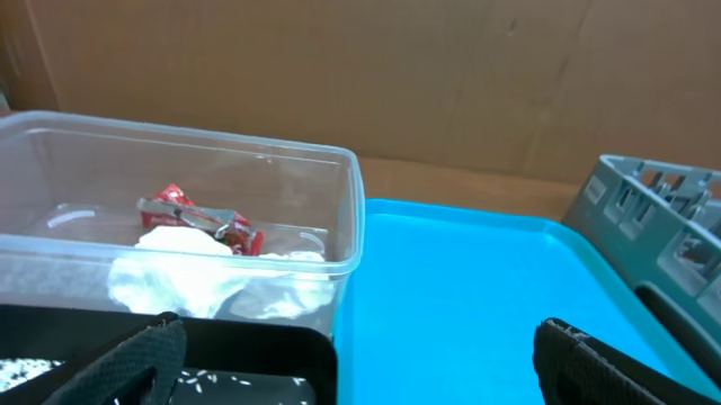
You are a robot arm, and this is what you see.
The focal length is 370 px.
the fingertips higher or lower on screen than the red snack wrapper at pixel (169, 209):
lower
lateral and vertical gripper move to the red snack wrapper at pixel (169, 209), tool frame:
left by 18.0 centimeters / down by 8.3 centimeters
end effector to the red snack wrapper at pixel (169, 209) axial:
23.2 centimeters
